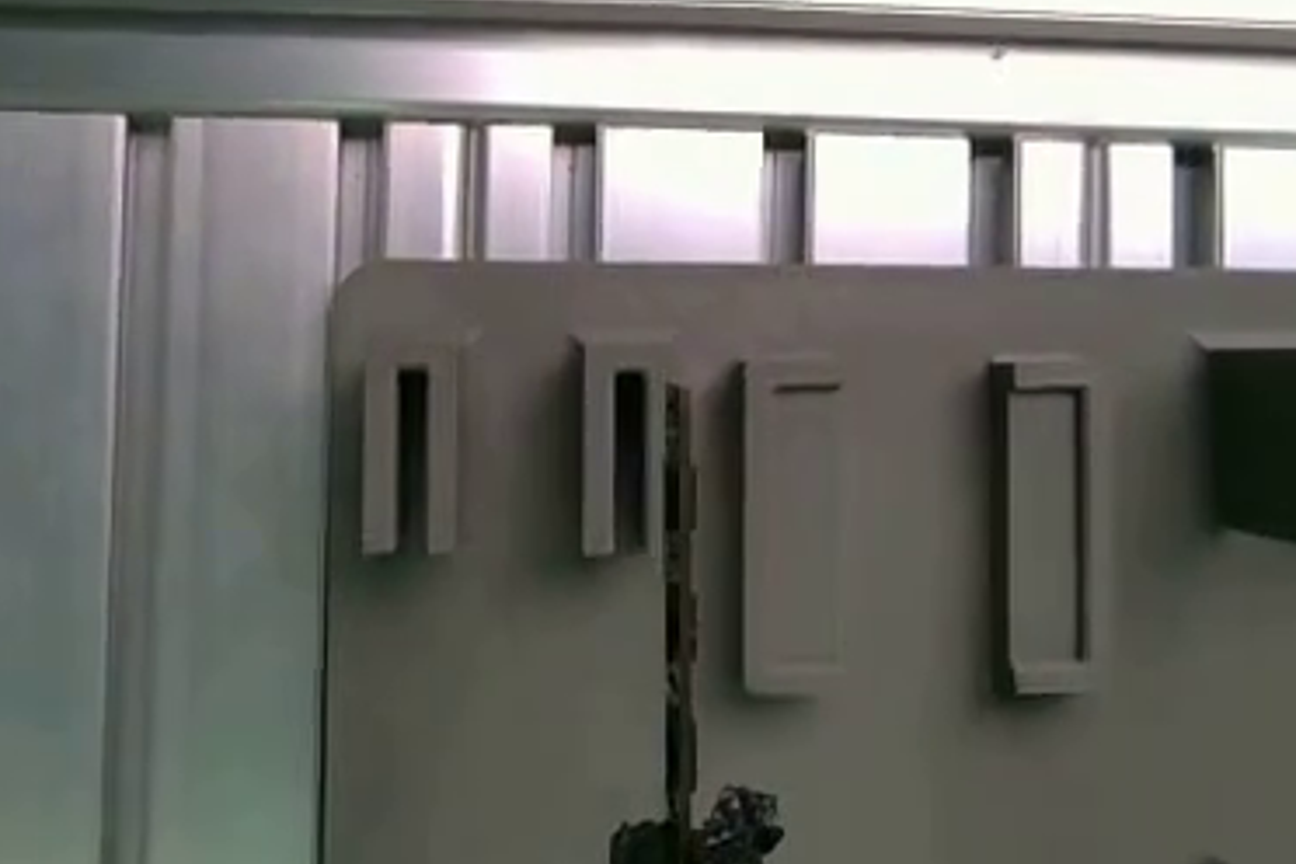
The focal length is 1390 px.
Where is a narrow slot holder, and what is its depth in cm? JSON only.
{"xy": [1050, 409], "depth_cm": 24.4}
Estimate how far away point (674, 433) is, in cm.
23.5
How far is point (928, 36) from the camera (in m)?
0.265
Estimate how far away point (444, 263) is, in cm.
24.9
